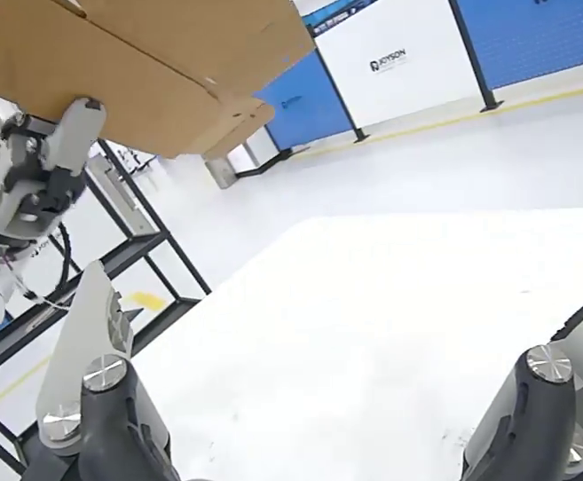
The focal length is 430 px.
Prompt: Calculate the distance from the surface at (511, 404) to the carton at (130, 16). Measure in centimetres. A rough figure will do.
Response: Roughly 25 cm in a straight line.

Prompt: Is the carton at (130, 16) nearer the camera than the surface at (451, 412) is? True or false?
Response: true

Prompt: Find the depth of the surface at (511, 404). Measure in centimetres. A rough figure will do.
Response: It's about 7 cm away.

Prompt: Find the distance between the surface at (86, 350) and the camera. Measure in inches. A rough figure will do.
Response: Maybe 4 in.

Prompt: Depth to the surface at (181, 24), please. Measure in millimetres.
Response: Around 251 mm.

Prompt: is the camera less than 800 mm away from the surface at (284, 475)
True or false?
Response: true

